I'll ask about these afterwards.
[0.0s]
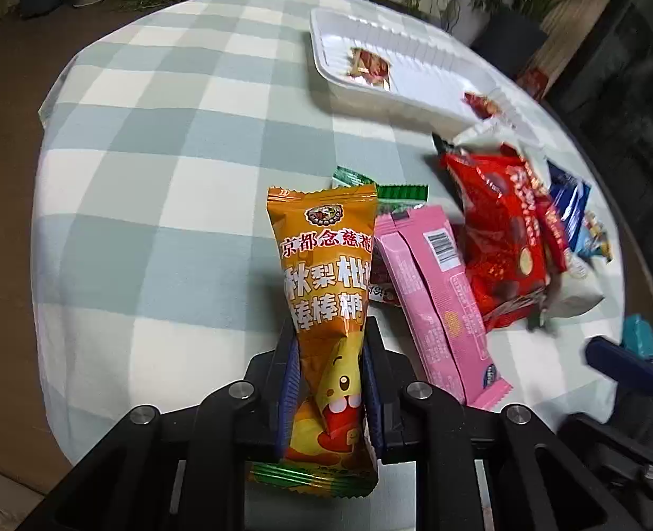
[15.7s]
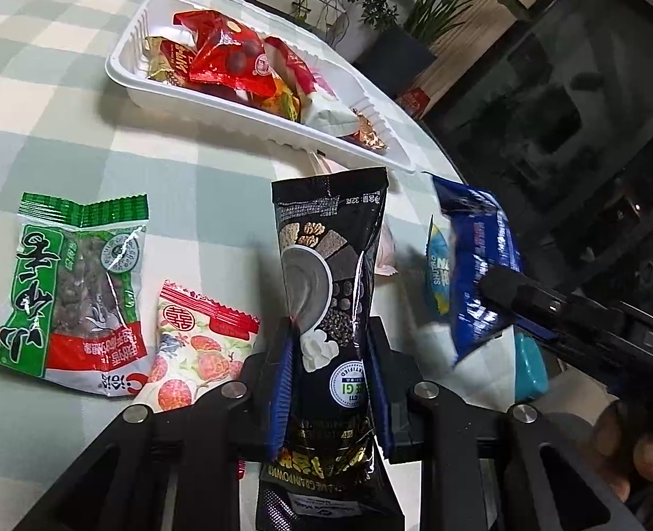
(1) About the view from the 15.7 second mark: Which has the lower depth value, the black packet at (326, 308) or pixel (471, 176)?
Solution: Checking the black packet at (326, 308) against pixel (471, 176), the one with less depth is the black packet at (326, 308).
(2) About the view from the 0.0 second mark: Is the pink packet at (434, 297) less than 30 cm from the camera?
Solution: Yes.
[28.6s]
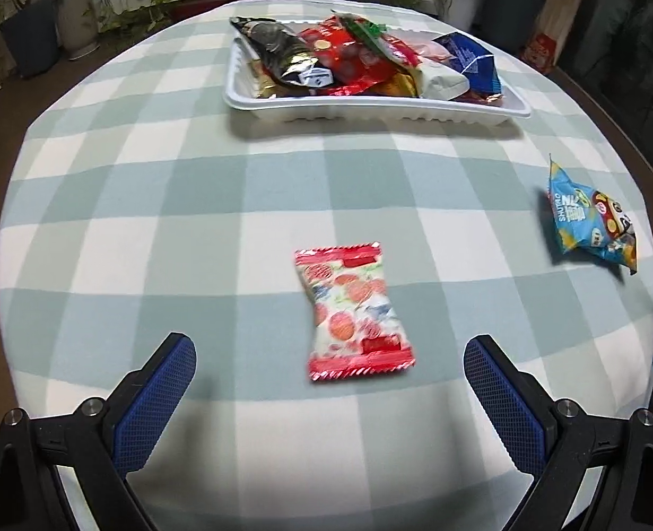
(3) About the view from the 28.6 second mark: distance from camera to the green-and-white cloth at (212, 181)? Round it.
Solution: From where the picture was taken, the green-and-white cloth at (212, 181) is about 20 cm away.
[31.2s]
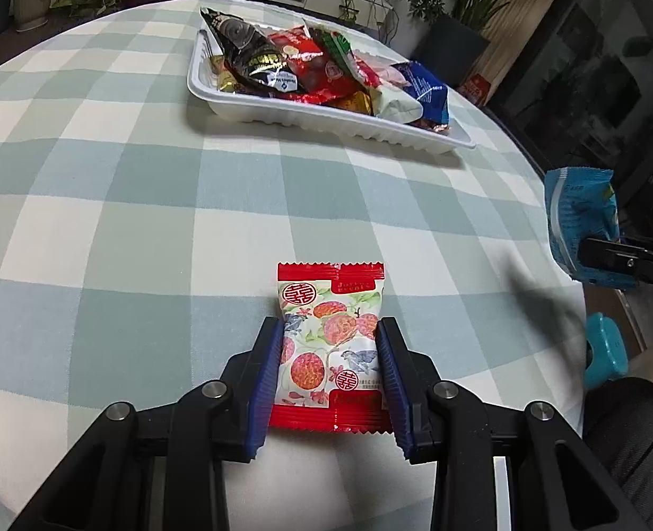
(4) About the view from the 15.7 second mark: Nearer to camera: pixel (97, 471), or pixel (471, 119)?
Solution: Of pixel (471, 119) and pixel (97, 471), the one nearer the lens is pixel (97, 471).
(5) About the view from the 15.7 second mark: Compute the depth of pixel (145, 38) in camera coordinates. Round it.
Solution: From where the picture was taken, pixel (145, 38) is about 19 cm away.
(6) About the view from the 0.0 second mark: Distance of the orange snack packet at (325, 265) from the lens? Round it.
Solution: The orange snack packet at (325, 265) lies at roughly 11 cm from the camera.
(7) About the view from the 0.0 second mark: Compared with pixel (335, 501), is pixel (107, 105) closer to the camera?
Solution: No.
